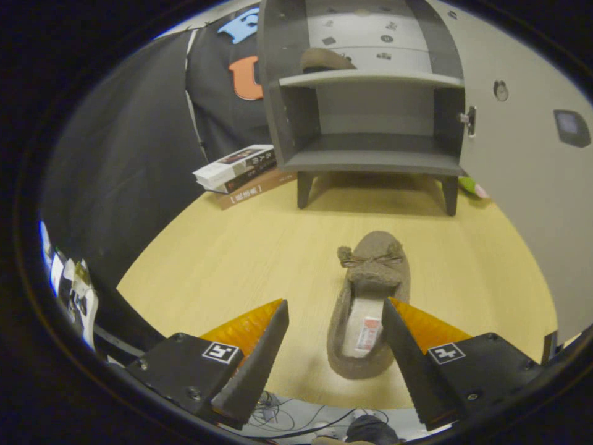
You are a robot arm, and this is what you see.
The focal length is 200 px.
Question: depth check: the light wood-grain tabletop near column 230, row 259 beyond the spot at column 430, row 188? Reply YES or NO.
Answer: NO

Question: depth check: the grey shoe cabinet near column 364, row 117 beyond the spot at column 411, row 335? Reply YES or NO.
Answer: YES

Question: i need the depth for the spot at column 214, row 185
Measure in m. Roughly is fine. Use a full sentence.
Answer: Along the camera's viewing axis, the spot at column 214, row 185 is 0.49 metres out.

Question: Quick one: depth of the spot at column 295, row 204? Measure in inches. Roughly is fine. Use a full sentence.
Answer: The estimated depth of the spot at column 295, row 204 from the camera is 20 inches.

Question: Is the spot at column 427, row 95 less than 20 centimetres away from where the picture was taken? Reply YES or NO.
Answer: NO

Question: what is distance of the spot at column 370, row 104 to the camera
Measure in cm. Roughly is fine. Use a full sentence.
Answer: From the lens, the spot at column 370, row 104 is about 43 centimetres away.

